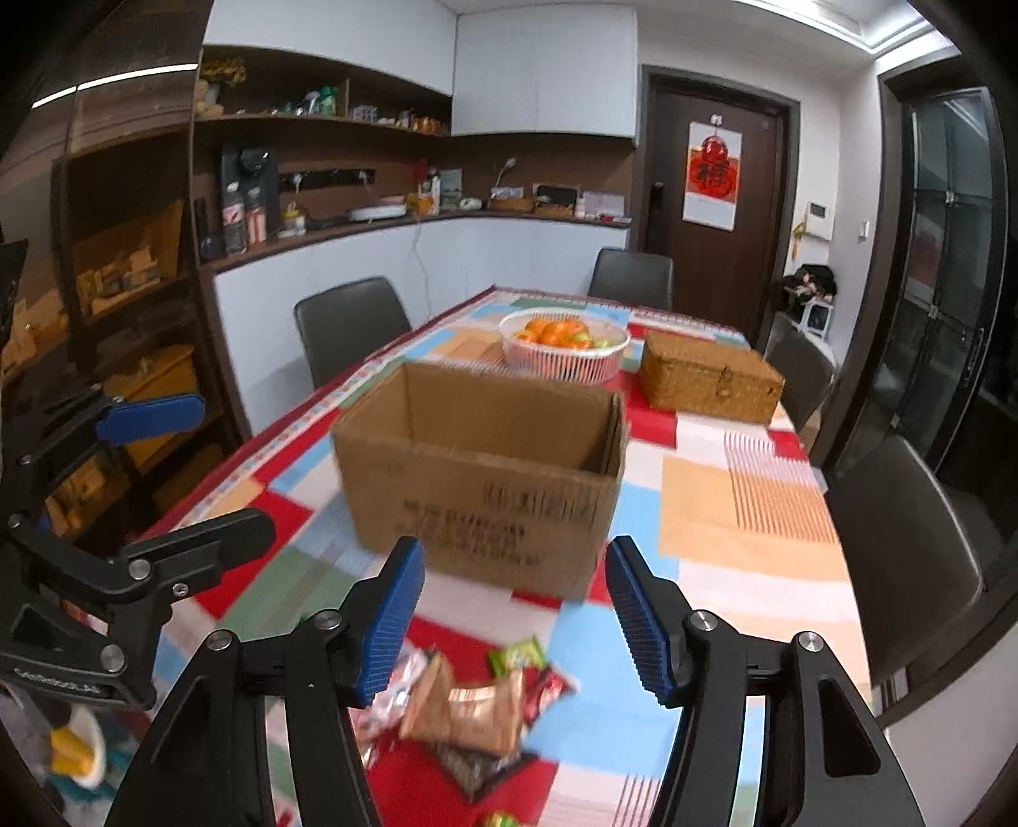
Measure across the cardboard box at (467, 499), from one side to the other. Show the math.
Actual size ≈ 20.1 cm
Edges: (453, 574), (493, 373)
Apparent size = √((493 − 453)² + (574 − 373)²) = 205 px
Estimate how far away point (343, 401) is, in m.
0.625
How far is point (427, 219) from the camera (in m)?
1.625
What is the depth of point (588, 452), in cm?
41.1
